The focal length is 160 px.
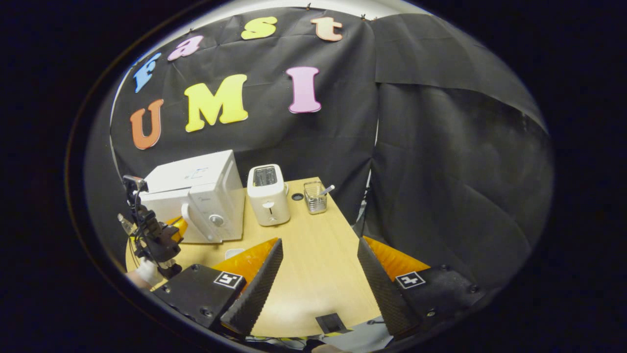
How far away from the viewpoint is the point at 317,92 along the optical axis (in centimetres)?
72.1

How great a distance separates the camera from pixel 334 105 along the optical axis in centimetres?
78.3

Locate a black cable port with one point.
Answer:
(331, 322)

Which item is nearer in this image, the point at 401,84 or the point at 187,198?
the point at 187,198

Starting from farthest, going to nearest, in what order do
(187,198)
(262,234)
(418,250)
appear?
(418,250)
(262,234)
(187,198)

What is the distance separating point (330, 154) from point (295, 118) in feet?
1.033

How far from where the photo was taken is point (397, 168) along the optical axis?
0.795 metres

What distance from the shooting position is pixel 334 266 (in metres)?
0.399

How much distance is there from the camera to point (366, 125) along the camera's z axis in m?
0.863

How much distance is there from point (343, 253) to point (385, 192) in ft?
2.114

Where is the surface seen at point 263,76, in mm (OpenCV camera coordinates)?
(-271, -618, 614)

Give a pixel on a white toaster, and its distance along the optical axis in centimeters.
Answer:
[267,196], 48.4 centimeters

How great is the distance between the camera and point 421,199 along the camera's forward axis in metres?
0.644

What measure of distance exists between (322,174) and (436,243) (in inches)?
31.94

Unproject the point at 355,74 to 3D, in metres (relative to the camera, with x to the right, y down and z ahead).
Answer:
(0.239, -0.700, 0.696)

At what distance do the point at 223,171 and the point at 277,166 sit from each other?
0.260 m

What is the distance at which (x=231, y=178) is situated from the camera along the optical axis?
51.6 cm

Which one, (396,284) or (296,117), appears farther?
(296,117)

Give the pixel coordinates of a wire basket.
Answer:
(315, 197)

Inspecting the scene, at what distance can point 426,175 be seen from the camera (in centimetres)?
59.1

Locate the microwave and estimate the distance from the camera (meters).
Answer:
(196, 196), 0.326 meters
